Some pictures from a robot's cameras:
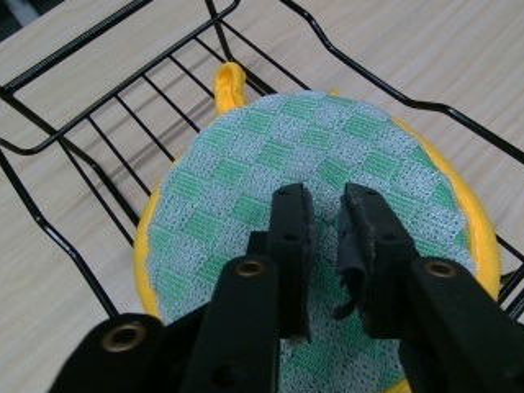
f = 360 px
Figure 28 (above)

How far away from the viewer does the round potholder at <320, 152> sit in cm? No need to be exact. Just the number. 12
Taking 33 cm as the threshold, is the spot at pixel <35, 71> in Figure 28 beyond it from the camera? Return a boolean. False
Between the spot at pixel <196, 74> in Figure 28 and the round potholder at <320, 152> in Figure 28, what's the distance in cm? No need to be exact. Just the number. 14
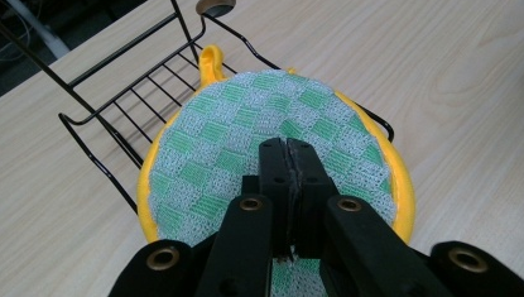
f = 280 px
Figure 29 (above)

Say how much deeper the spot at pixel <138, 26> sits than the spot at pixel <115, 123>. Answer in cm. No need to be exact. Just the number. 6
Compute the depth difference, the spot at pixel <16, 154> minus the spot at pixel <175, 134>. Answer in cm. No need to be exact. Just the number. 11
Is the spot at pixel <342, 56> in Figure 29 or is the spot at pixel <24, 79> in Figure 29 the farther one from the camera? spot at pixel <24, 79> in Figure 29
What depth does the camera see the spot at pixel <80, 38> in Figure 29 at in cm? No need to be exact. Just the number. 130
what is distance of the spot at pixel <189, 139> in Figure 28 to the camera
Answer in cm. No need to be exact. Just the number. 21
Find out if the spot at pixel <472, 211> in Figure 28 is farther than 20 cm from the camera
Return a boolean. False
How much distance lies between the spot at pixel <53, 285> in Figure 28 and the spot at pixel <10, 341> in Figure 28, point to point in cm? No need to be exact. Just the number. 3
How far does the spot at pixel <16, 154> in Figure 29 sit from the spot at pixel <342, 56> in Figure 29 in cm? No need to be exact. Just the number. 33
